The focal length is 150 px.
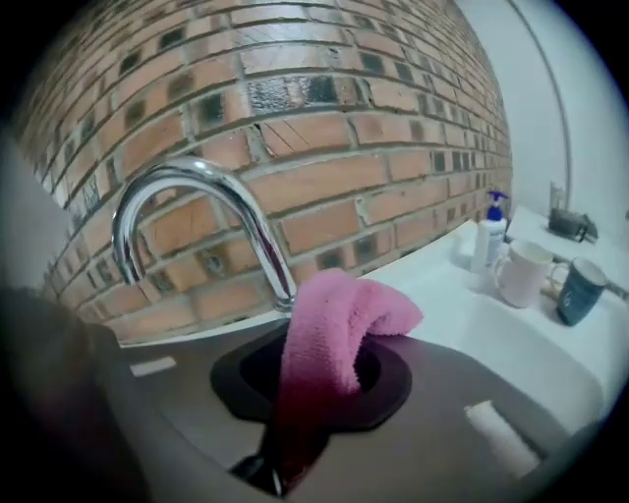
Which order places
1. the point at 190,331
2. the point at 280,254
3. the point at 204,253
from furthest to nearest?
the point at 190,331
the point at 204,253
the point at 280,254

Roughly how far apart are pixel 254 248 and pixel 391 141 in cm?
24.9

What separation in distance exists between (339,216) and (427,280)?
0.21 meters

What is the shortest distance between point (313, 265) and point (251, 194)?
5.76 inches

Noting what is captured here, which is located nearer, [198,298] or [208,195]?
[208,195]

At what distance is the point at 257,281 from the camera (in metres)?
0.21

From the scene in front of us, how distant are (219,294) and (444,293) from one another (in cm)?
37.9

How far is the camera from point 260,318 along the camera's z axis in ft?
0.74

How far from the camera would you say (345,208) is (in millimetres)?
209

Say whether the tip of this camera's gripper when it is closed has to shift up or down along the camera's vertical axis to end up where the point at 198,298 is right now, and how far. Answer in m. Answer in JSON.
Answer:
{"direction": "down", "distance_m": 0.026}

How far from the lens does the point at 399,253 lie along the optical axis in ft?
0.89

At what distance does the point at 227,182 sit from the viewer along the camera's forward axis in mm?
92

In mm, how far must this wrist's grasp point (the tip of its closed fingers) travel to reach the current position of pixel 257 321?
162

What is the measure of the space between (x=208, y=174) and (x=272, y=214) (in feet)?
0.34

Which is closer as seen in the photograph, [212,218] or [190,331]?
[212,218]

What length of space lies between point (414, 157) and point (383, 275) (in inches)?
8.62

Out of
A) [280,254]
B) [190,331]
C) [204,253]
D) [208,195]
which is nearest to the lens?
[280,254]

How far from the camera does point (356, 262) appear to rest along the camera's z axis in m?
0.25

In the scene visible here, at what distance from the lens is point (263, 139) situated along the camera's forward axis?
5.92 inches

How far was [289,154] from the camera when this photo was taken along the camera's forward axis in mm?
165

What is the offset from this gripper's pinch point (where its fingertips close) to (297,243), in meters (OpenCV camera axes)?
(-0.018, -0.060, 0.101)

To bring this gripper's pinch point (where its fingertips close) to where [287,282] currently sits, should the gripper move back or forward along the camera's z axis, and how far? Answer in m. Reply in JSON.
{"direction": "forward", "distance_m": 0.035}

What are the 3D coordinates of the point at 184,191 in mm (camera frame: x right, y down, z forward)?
(-163, -71, 143)

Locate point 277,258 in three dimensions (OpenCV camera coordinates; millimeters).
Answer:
(-33, 10, 130)

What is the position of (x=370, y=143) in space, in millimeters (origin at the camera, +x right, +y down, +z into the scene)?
(80, -152, 184)

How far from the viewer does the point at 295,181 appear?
178 millimetres

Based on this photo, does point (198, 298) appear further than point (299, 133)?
Yes
